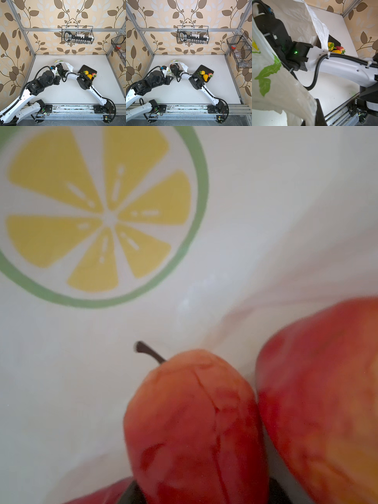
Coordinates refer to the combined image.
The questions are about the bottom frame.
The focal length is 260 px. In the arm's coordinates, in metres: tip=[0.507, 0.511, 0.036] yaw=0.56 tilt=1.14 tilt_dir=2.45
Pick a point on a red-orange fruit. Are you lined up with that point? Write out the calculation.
Red-orange fruit: pixel (197, 425)
Going straight down, the gripper lands at: (200, 494)
Gap right in the image ≈ 0.015 m
Gap up in the image ≈ 0.015 m
Image right, in the arm's axes = (cos(yaw), sin(yaw)) = (cos(0.56), sin(0.56)) = (0.847, 0.531)
Image up, in the arm's axes = (-sin(yaw), cos(yaw)) = (-0.531, 0.847)
Move = gap right × image right + gap up × image up = 0.015 × (0.847, 0.531) + 0.015 × (-0.531, 0.847) = (0.005, 0.021) m
Target = tip + move = (0.507, 0.511) + (0.005, 0.021) = (0.512, 0.532) m
Length of the move = √(0.005² + 0.021²) = 0.022 m
Lined up (within 0.02 m)? 0.022 ≥ 0.02, so no
